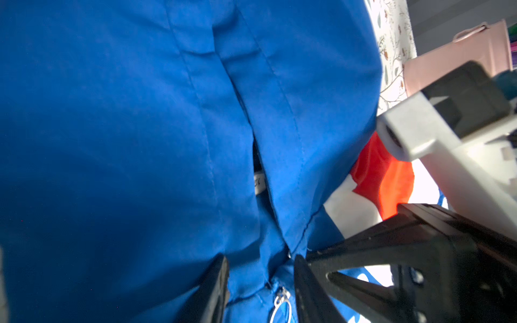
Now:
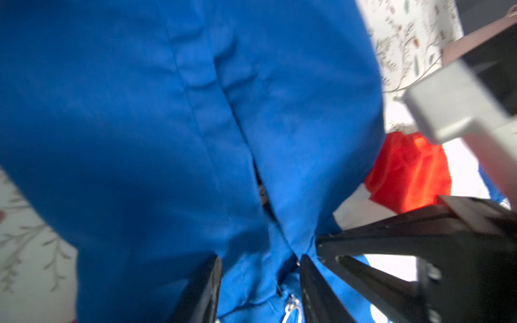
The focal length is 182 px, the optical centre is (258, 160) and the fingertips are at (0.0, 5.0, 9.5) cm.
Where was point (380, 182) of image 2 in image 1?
[364, 173]
